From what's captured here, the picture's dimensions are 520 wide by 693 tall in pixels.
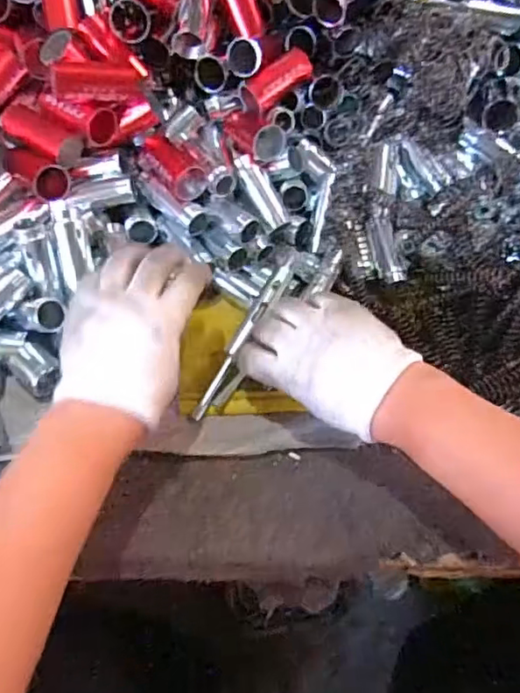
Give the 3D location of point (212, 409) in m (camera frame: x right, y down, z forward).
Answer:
(-0.037, 0.048, 0.436)

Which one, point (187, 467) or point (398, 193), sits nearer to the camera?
point (187, 467)

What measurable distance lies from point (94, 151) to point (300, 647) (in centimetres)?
75.5

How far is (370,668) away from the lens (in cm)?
84.5

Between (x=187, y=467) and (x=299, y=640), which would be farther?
(x=299, y=640)

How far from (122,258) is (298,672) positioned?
73.8 cm

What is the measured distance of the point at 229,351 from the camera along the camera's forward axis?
443mm

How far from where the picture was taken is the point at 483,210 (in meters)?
0.498

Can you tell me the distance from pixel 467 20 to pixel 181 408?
1.411 feet

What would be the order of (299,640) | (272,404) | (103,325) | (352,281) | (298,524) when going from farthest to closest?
(299,640), (352,281), (272,404), (298,524), (103,325)

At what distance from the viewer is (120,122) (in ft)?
1.534

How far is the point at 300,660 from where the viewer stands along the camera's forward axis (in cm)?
85.7

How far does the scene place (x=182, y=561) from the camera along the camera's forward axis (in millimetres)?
376

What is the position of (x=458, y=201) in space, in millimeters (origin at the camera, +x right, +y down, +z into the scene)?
(179, -131, 505)

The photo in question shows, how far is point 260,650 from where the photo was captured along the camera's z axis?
85.9 centimetres

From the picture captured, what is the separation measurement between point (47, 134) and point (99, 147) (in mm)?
44

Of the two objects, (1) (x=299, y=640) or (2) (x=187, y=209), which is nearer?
(2) (x=187, y=209)

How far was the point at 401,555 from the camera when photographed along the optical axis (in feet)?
1.279

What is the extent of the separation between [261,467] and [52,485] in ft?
0.486

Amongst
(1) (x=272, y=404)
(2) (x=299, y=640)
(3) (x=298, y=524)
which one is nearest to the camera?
(3) (x=298, y=524)

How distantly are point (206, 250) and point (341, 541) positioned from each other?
0.252 metres

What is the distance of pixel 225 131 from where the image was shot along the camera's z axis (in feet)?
1.655

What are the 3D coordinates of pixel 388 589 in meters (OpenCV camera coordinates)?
(0.193, 0.366, 0.866)
